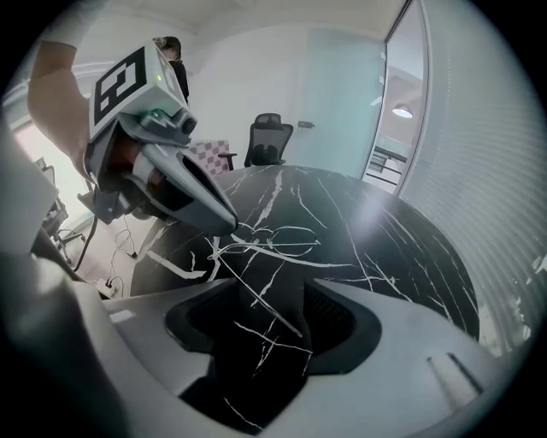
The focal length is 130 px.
How far into the scene is pixel <211, 241>, counting from the camera? No need to be exact. -> 7 inches
camera to pixel <241, 152> longer than camera to pixel <385, 227>? -> Yes
Tell me how far into the scene pixel <345, 121> sits, measured from the camera. No need to be exact. -> 47 inches
